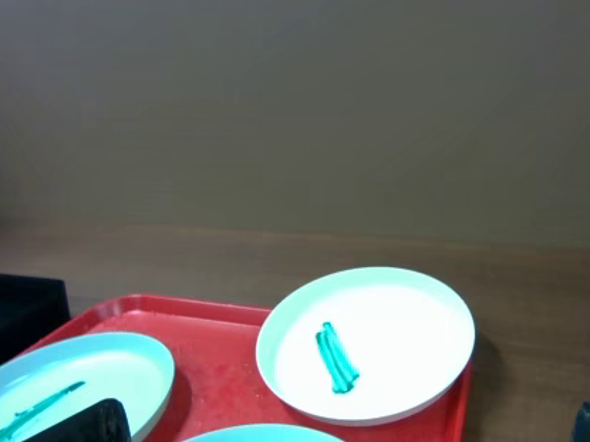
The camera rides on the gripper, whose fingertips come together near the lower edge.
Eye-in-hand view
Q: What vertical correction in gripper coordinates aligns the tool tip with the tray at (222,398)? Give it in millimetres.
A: The gripper should go 192 millimetres down.
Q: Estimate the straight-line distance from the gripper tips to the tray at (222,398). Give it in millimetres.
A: It measures 311 millimetres.
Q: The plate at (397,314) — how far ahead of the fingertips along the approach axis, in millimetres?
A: It's 296 millimetres.
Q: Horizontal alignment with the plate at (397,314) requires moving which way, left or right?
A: Right!
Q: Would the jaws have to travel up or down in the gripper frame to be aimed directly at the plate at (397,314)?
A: Move down.
